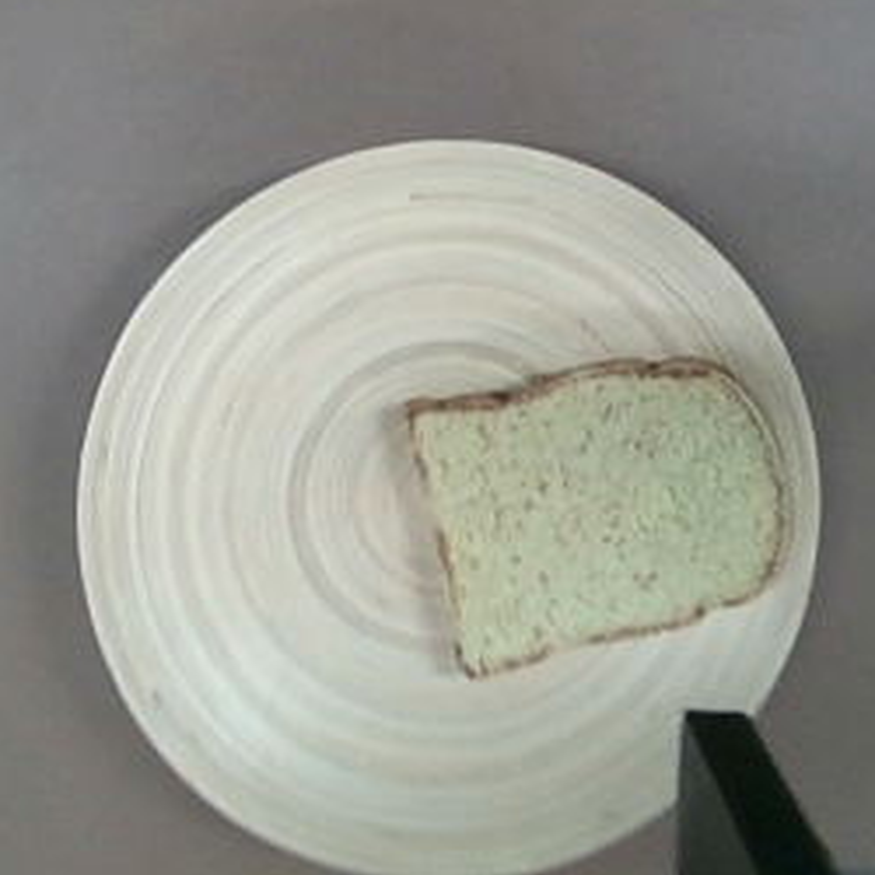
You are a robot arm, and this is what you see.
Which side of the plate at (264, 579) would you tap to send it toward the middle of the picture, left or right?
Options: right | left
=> left
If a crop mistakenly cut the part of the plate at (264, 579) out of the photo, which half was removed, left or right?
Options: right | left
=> left
